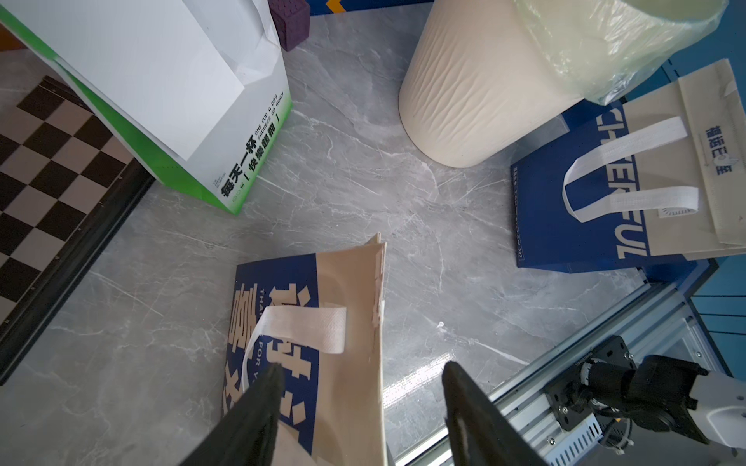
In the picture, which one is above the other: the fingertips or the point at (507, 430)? In the picture, the fingertips are above the point at (507, 430).
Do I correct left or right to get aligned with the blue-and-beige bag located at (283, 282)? That's left.
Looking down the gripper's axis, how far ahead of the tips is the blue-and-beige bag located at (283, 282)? Roughly 126 mm.
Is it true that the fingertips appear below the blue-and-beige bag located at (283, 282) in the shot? Yes.
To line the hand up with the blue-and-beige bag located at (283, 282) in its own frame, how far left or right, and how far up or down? Go 73 mm left and 57 mm down.
